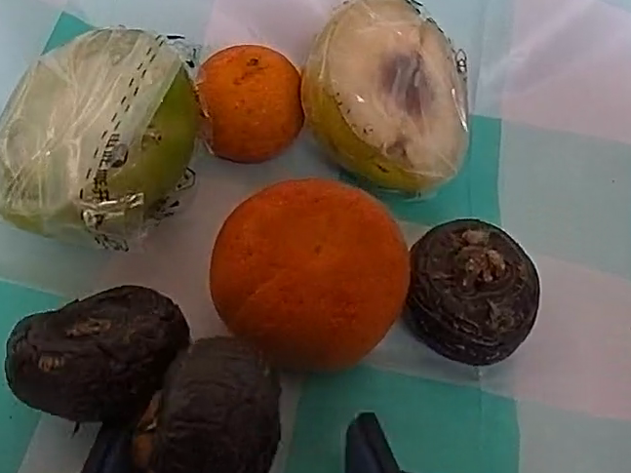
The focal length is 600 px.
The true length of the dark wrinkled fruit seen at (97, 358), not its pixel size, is 3.9 cm.
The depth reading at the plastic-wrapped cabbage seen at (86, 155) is 13.7 cm.
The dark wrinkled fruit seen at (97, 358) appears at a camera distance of 11.4 cm.
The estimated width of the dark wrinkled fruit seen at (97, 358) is 2.6 cm.
